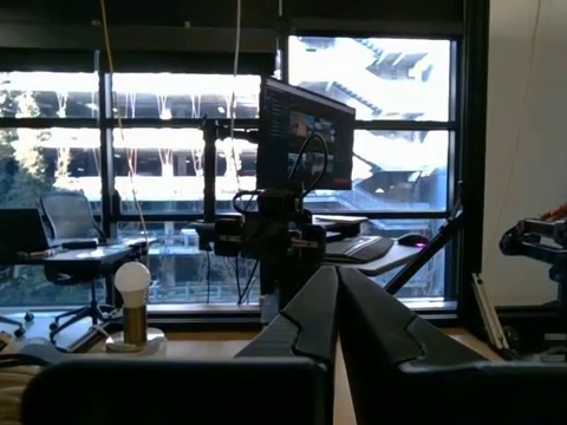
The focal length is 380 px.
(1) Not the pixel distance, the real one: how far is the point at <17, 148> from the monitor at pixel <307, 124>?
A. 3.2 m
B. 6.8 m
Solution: A.
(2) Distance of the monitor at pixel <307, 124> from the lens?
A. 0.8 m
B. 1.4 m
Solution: B.
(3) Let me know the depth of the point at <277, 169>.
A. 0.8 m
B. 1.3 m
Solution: B.
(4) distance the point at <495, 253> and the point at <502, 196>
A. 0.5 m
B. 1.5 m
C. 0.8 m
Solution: A.
